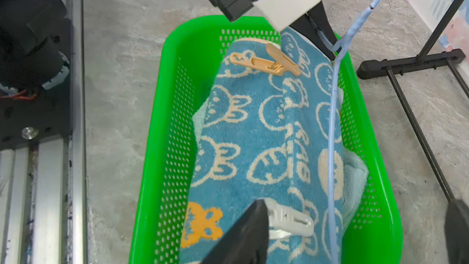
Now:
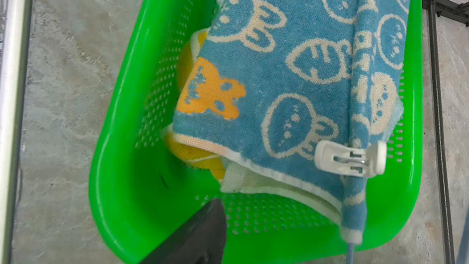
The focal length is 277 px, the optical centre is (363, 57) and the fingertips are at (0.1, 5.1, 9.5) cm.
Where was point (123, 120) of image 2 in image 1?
out of view
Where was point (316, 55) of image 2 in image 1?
[267, 162]
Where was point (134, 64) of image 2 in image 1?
[141, 226]
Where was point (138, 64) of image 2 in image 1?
[143, 224]
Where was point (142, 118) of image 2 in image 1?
[154, 261]
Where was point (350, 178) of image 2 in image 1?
[288, 240]
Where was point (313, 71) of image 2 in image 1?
[268, 175]
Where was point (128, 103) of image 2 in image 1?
[140, 254]
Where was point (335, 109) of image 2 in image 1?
[290, 196]
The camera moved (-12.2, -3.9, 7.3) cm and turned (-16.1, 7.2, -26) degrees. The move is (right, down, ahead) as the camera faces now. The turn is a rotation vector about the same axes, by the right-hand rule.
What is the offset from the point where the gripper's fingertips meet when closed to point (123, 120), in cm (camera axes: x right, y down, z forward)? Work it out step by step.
Same point in image 1: out of view, so can't triangulate
Depth ≈ 15.5 cm
Right of the camera ≈ -13.5 cm
Down from the camera ≈ 3.3 cm
From the fingertips = (right, down, depth) - fingertips = (-13.5, 3.3, 15.5) - (0.1, 5.1, 9.5) = (-13.6, -1.8, 6.0) cm
Between the fingers? no
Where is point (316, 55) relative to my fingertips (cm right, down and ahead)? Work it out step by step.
Same point in image 1: (267, 162)
Lens distortion: small
Corrected for the turn = (267, 162) rotated by (16.1, -7.2, 26) degrees = (212, 25)
Shift in x = 212 - 316 = -104 px
Pixels from centre = 212 - 363 = -151 px
Depth = (focal length · move right - pixels from centre · move ahead) / shift = (277 · (-12.2) - (-151) · 7.3) / (-104) = (-3379.4 - (-1102.3)) / (-104) = -2277.1 / (-104) = 21.9 cm
Right of the camera = (x - centre x) · depth / focal length = (316 - 363) · 21.9 / 277 = -3.7 cm
Down from the camera = (y - centre y) · depth / focal length = (55 - 57) · 21.9 / 277 = -0.2 cm
From the fingertips = (right, down, depth) - fingertips = (-3.7, -0.2, 21.9) - (0.1, 5.1, 9.5) = (-3.8, -5.3, 12.4) cm
Between the fingers? no
